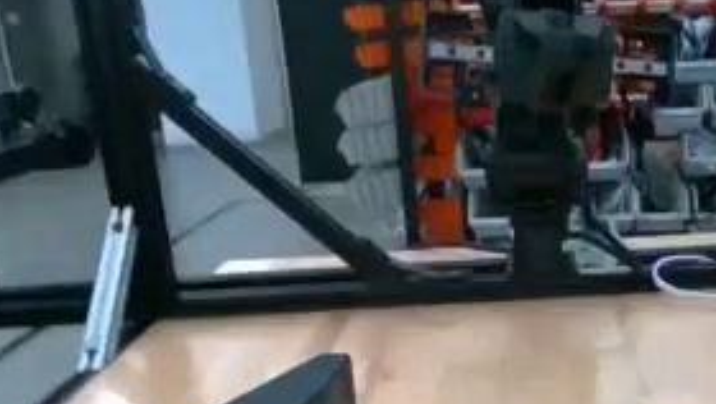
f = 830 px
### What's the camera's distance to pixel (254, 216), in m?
approx. 4.017 meters

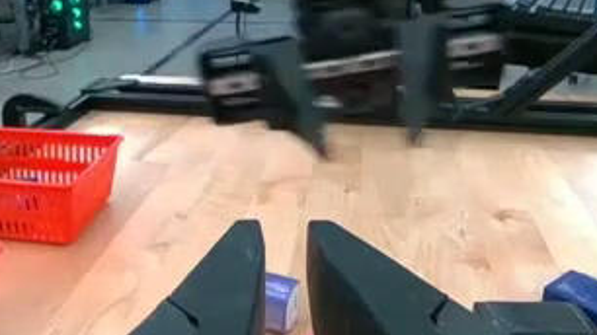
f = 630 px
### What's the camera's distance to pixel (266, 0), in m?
approx. 1.222 meters

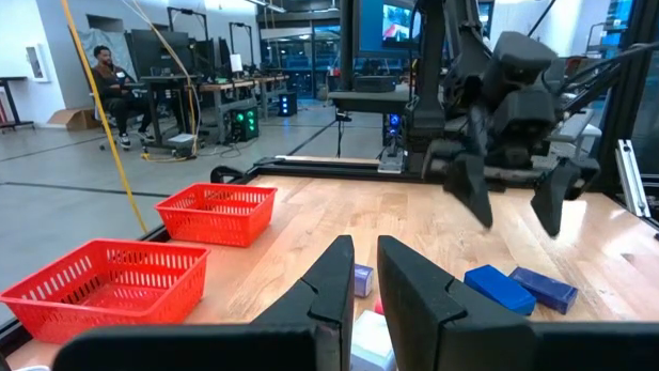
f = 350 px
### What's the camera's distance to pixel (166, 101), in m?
approx. 4.059 meters

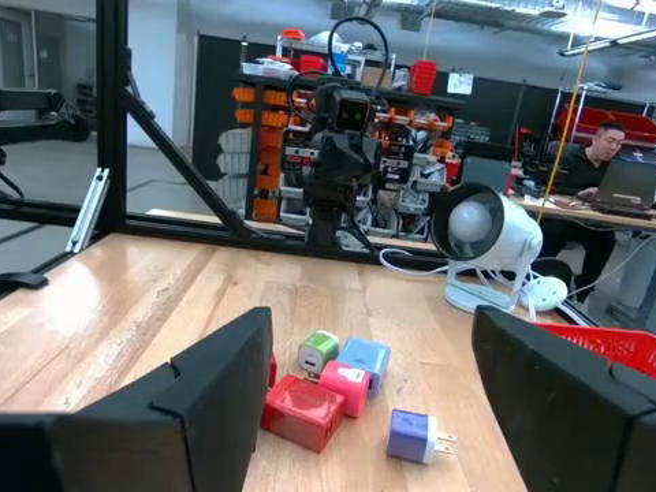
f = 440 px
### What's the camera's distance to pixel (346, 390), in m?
approx. 0.360 meters

